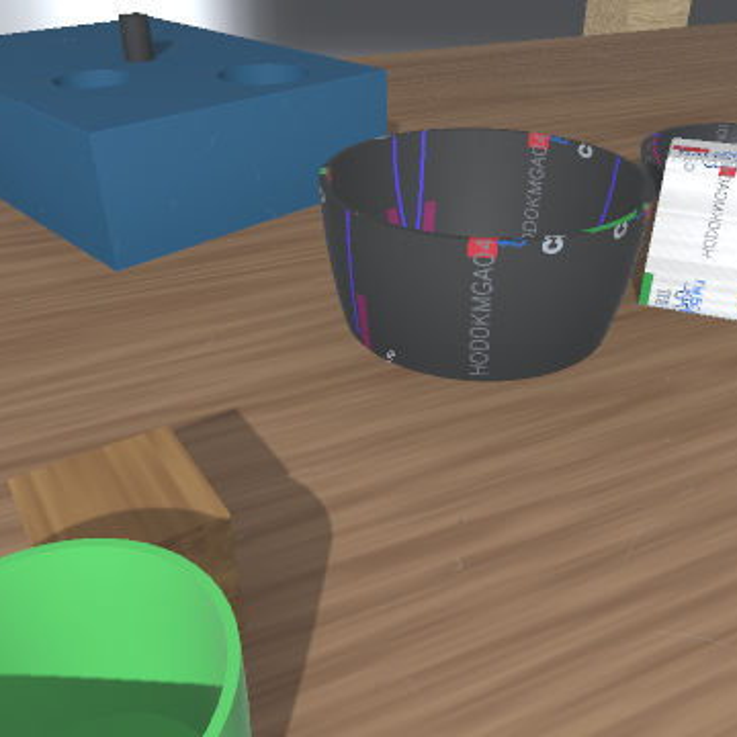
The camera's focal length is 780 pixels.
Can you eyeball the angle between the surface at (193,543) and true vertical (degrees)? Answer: 0°
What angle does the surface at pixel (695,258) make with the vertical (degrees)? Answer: 0°
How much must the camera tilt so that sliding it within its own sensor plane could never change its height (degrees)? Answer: 57°
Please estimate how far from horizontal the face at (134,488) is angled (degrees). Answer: 0°
